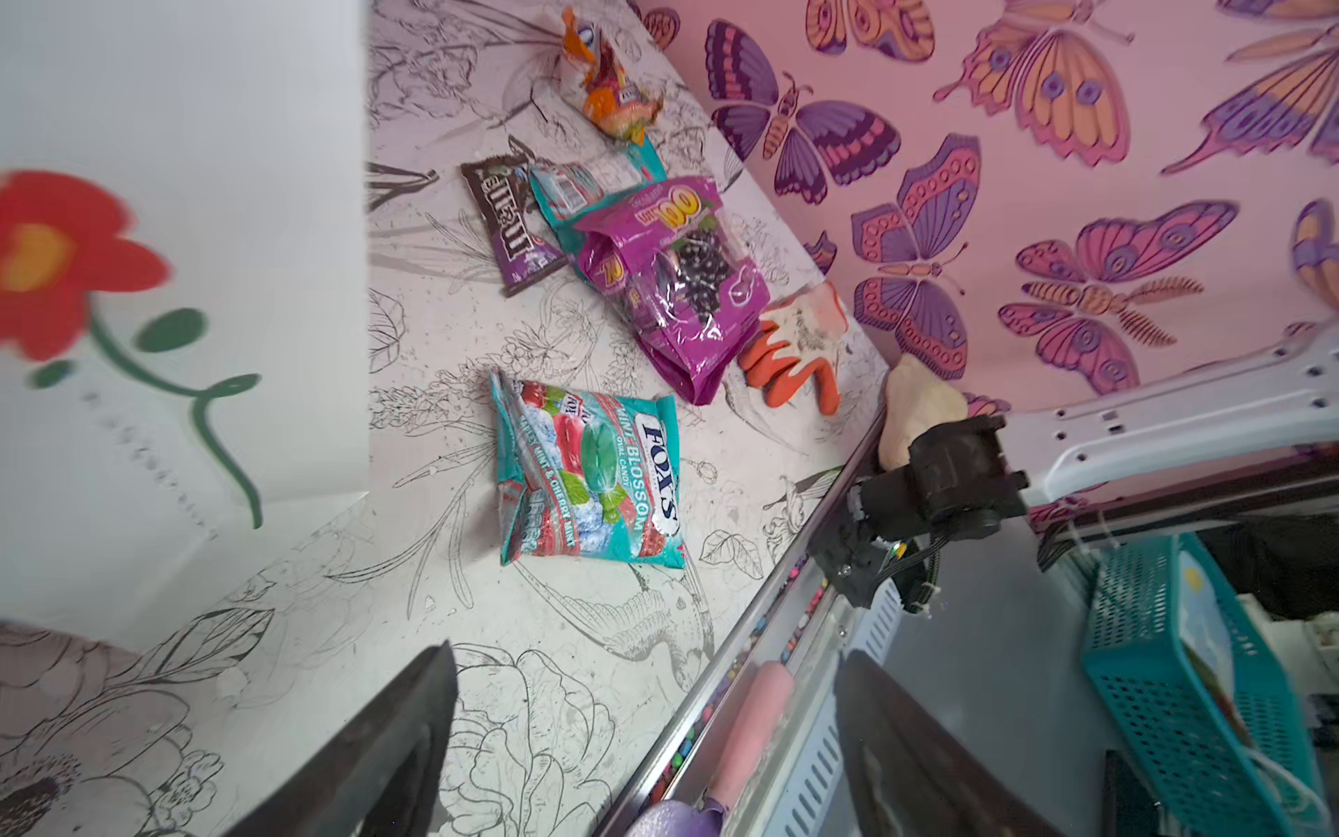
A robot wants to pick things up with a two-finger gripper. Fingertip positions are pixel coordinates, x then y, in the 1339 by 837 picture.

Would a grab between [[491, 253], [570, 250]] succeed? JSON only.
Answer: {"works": false, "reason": "slips"}

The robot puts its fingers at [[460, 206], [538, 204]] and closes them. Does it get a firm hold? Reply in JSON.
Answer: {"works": true}

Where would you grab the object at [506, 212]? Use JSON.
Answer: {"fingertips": [[462, 216], [541, 218]]}

